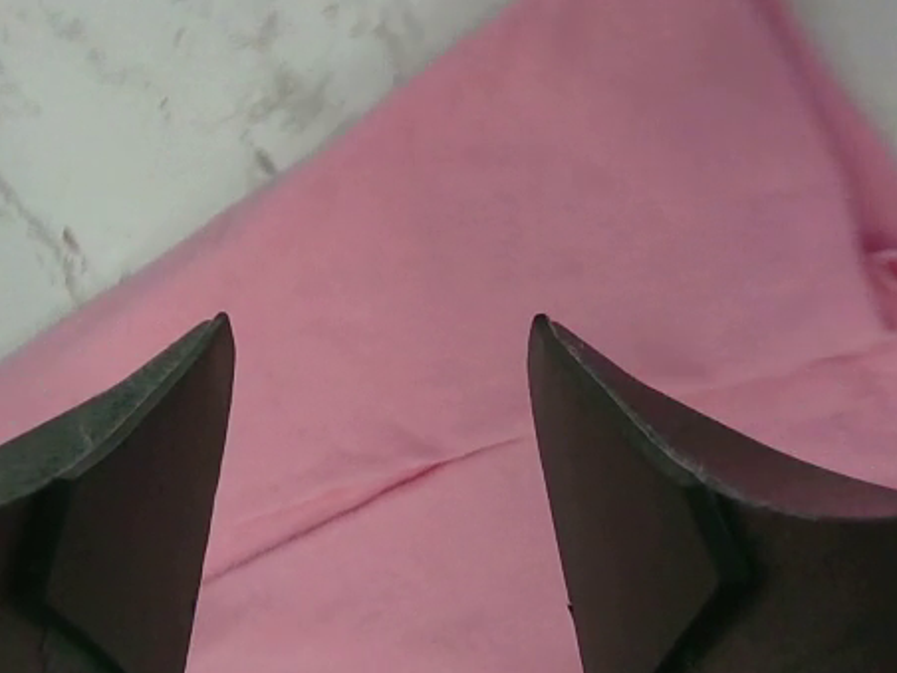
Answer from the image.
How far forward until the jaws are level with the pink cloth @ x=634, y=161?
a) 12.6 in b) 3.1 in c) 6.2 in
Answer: b
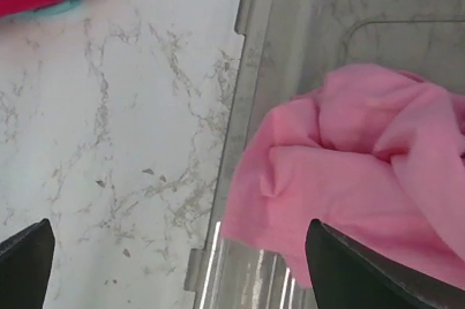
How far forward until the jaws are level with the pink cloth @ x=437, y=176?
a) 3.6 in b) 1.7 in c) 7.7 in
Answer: a
